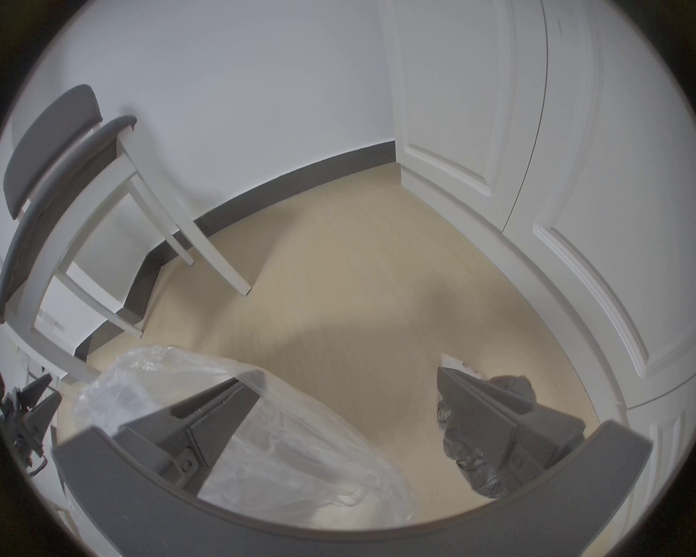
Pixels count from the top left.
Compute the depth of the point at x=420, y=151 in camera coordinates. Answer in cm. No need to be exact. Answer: That's 41 centimetres.
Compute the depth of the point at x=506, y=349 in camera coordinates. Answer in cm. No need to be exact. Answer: That's 25 centimetres.
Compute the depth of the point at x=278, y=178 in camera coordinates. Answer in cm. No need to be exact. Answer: That's 62 centimetres.
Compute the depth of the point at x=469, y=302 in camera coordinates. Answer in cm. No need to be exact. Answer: That's 32 centimetres.
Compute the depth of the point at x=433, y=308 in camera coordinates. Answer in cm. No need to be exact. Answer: That's 33 centimetres.
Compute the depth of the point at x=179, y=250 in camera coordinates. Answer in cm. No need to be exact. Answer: That's 52 centimetres.
